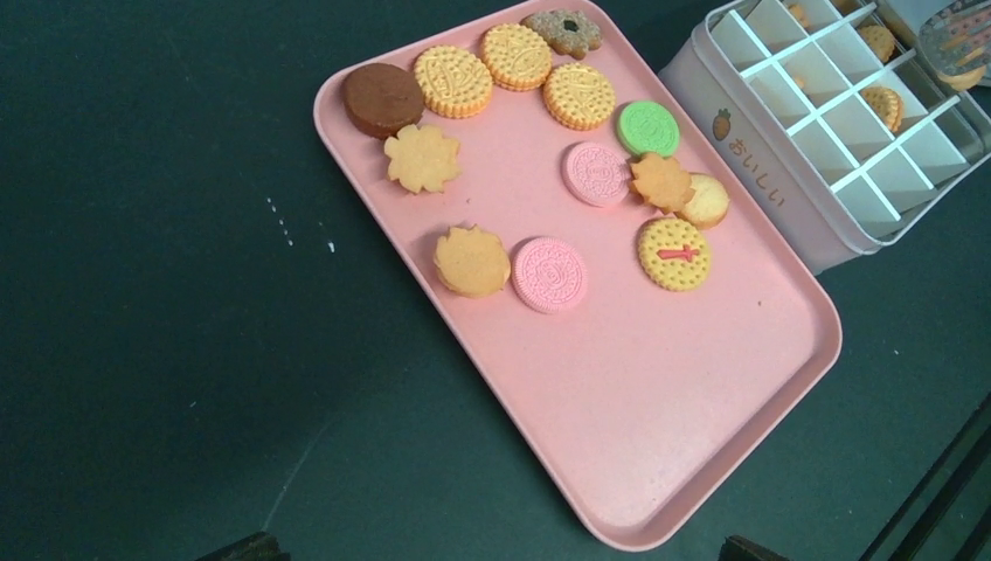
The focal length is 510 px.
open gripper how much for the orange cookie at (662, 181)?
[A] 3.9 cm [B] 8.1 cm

[A] 3.9 cm

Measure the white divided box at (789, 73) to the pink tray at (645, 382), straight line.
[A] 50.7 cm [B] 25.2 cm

[B] 25.2 cm

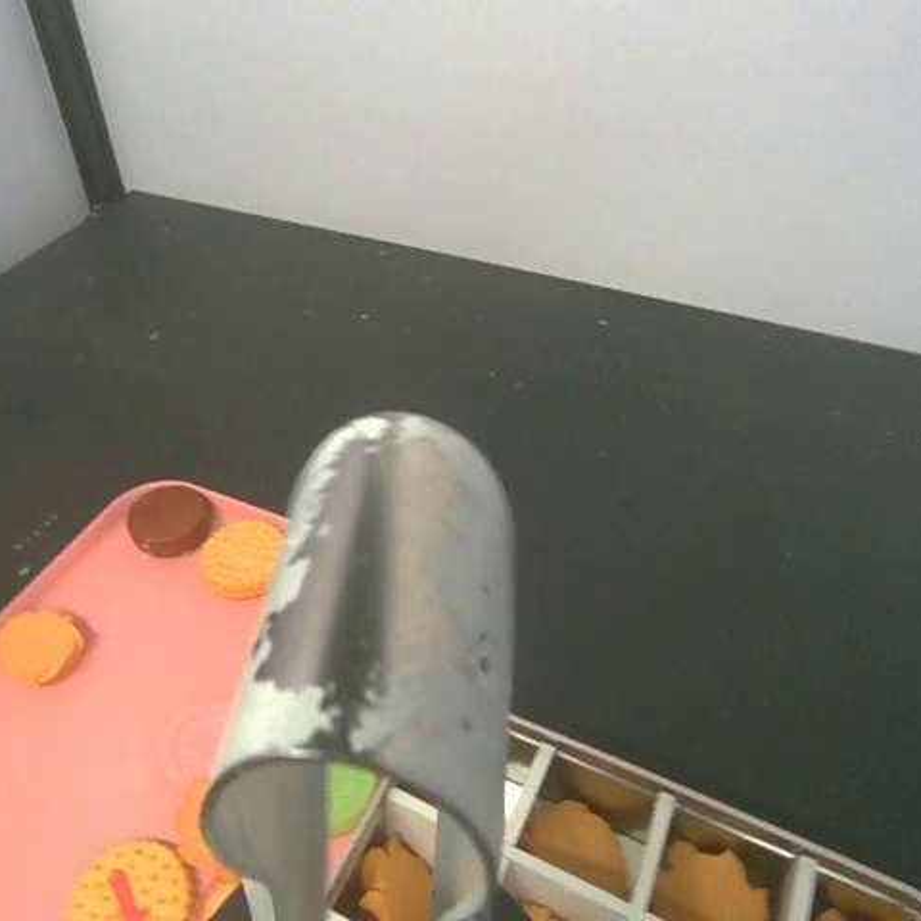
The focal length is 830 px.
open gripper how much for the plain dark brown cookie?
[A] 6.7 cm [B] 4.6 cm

[B] 4.6 cm

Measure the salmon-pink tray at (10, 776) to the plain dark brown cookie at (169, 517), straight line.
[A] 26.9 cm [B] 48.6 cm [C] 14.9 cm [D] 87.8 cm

[C] 14.9 cm

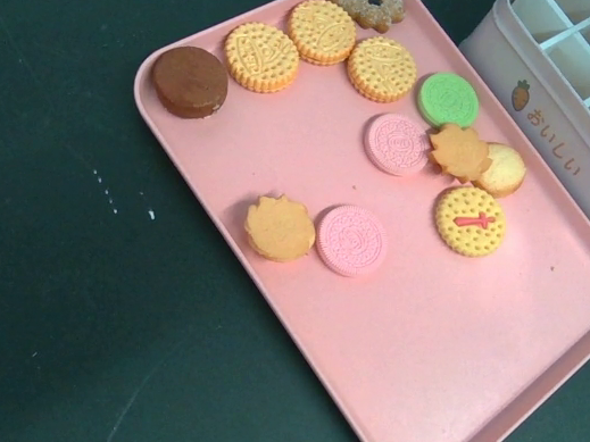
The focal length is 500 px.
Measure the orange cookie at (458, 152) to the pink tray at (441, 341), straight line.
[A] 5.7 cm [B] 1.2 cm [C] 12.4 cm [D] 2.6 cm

[C] 12.4 cm

